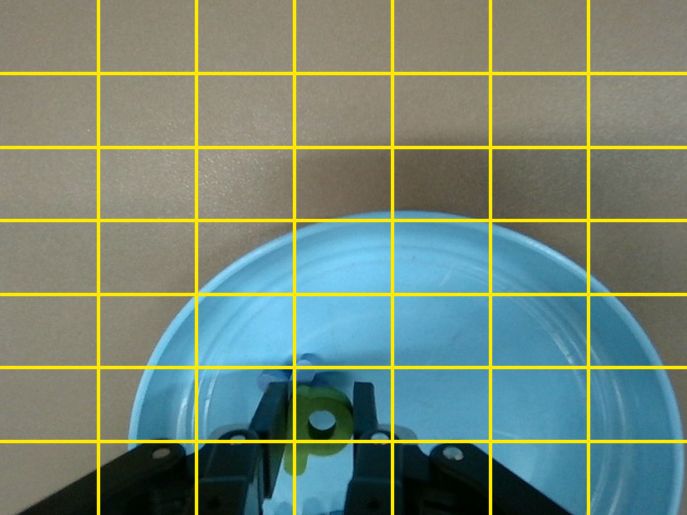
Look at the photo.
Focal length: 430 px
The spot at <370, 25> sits 0.15 metres from the camera.
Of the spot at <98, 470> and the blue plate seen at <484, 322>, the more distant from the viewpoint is the blue plate seen at <484, 322>.
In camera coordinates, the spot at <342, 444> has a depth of 0.15 metres.
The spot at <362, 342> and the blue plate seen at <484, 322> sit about 0.05 metres from each other.
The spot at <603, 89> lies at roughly 0.15 metres from the camera.
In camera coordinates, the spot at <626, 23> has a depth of 0.15 metres.
